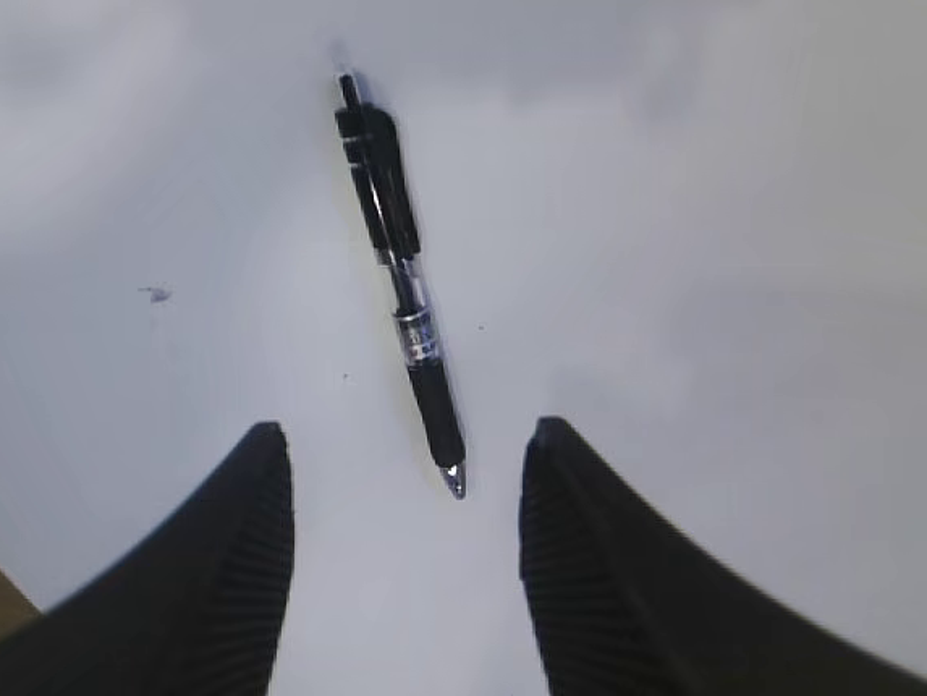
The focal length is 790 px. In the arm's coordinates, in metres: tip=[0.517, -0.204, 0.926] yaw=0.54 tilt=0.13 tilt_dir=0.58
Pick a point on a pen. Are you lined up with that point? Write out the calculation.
Pen: at (364, 125)
Where the gripper would land: (340, 186)
Gap right in the picture ≈ 0.007 m
Gap up in the picture ≈ 0.019 m
Picture right, in the arm's axes = (cos(yaw), sin(yaw)) = (cos(0.54), sin(0.54)) = (0.858, 0.514)
Picture up, in the arm's axes = (-sin(yaw), cos(yaw)) = (-0.514, 0.858)
Move = gap right × picture right + gap up × picture up = 0.007 × (0.858, 0.514) + 0.019 × (-0.514, 0.858) = (-0.004, 0.020) m
Target = tip + move = (0.517, -0.204) + (-0.004, 0.020) = (0.513, -0.184) m
Distance to move = √((-0.004)² + 0.020²) = 0.02040 m
Lined up (within 0.02 m)? 0.02040 ≥ 0.02, so no
